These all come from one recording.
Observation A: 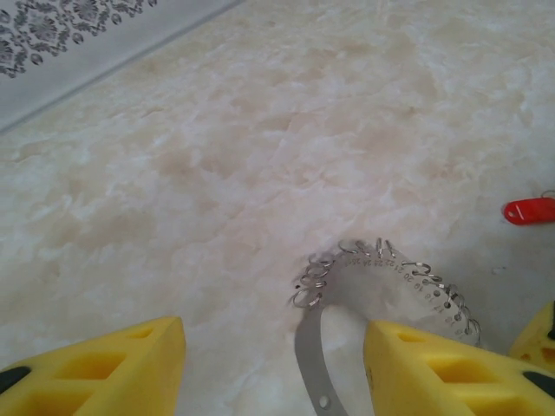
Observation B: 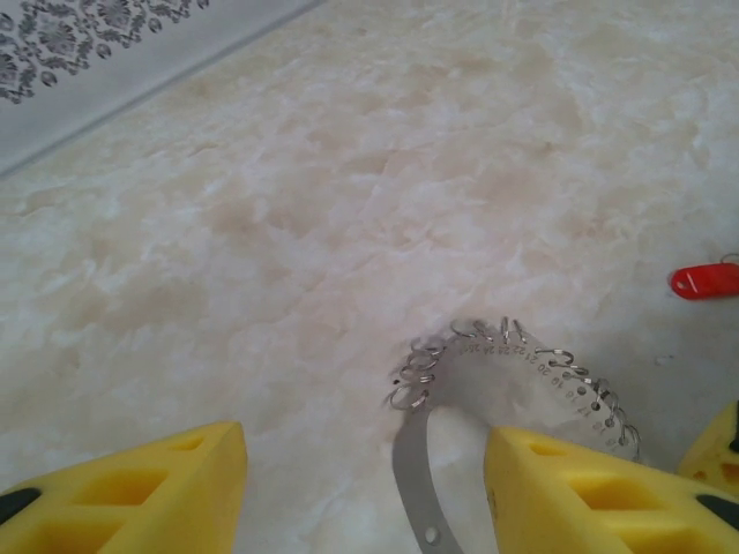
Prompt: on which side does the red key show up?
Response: right

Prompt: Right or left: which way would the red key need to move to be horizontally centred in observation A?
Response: left

